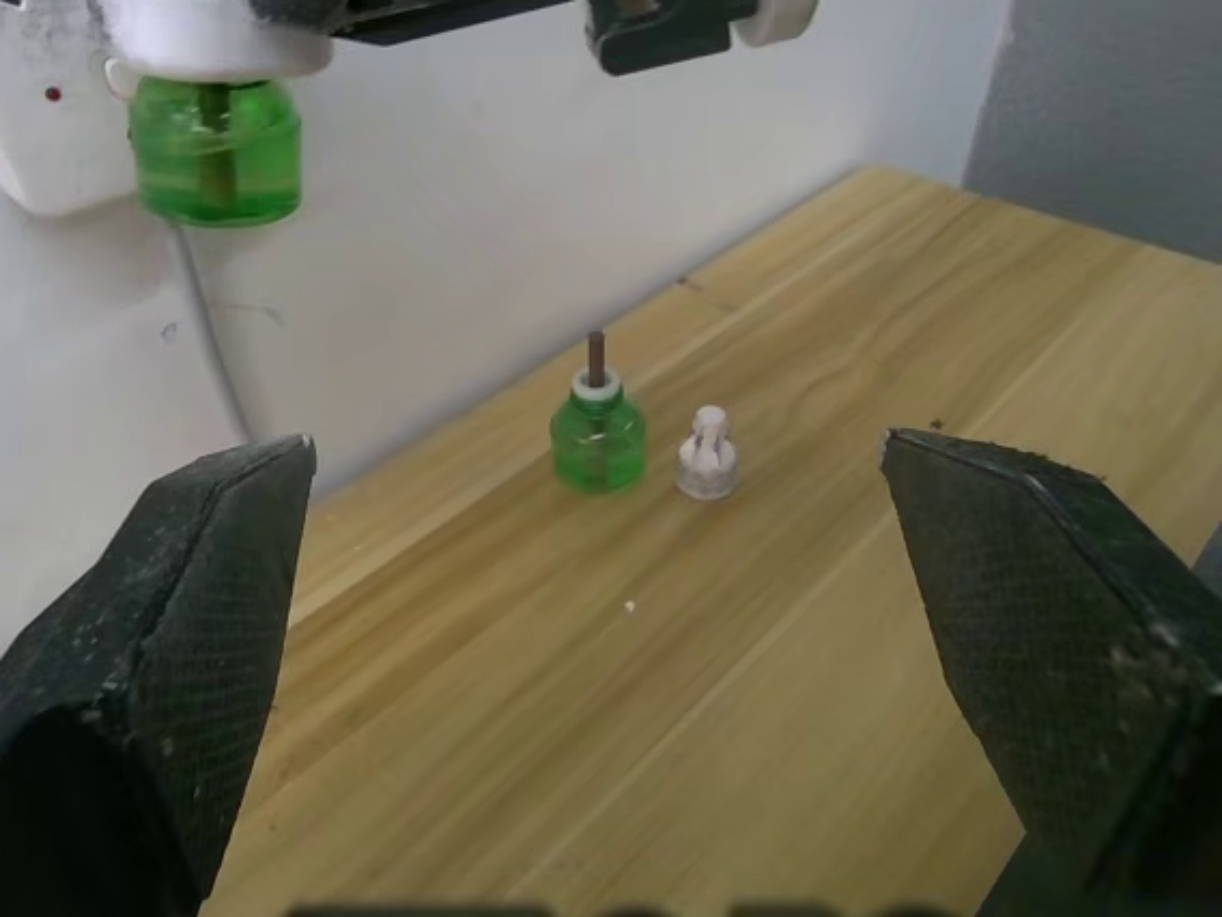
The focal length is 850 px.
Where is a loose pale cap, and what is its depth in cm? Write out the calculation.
Position in the image: (708, 457)
Opposite edges: (706, 405), (706, 500)
Span in the image = 500 - 405 = 95 px
Actual span ≈ 4.2 cm
Distance = focal length × actual span / span in the image = 850 × 4.2 / 95 = 37.6 cm
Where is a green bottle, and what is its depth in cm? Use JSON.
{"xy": [220, 147], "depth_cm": 20.3}
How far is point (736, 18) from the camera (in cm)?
17.0
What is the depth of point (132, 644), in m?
0.06
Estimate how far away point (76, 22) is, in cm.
24.2
